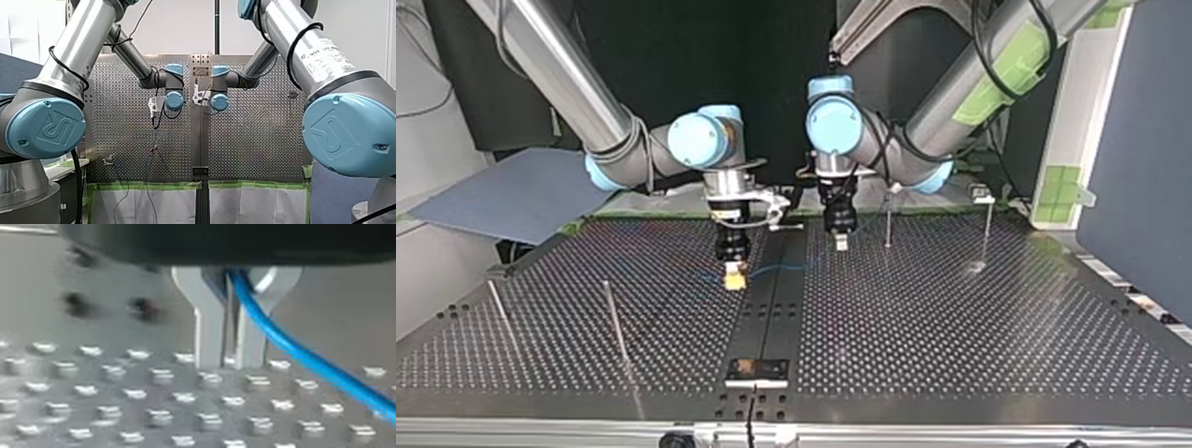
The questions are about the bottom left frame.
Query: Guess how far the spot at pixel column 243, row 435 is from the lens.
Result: Roughly 0.274 m
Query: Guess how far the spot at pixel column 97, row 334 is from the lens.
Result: Roughly 0.299 m
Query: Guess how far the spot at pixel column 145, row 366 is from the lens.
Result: Roughly 0.291 m
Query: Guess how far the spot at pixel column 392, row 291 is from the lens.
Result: Roughly 0.325 m
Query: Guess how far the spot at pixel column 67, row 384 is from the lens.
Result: Roughly 0.283 m
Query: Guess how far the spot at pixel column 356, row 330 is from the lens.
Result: Roughly 0.310 m
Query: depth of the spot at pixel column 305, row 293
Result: Roughly 0.321 m
